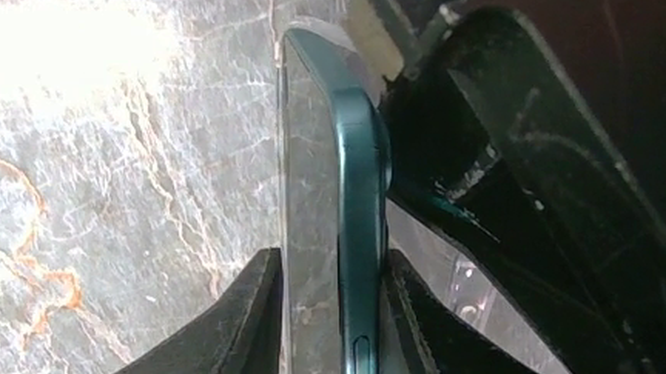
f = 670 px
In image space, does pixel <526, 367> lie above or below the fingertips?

below

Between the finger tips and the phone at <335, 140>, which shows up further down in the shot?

the finger tips

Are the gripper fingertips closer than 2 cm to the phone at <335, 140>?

no

